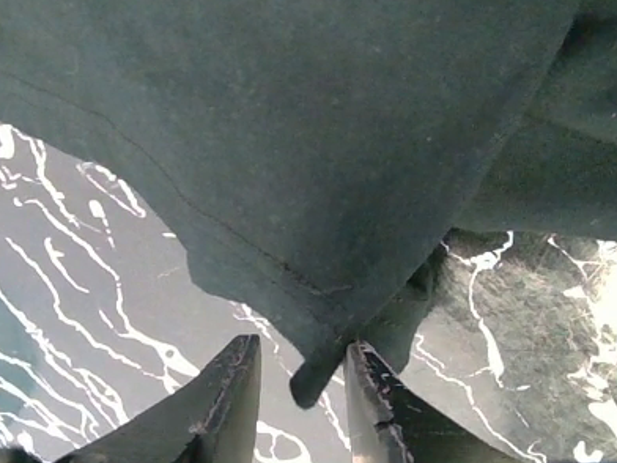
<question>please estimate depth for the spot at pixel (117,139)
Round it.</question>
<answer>21 cm.</answer>
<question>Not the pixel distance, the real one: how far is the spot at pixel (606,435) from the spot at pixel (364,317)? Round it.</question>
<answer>8 cm.</answer>
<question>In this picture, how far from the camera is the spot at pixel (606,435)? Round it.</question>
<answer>18 cm.</answer>
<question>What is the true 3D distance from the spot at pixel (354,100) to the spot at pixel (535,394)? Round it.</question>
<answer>10 cm.</answer>
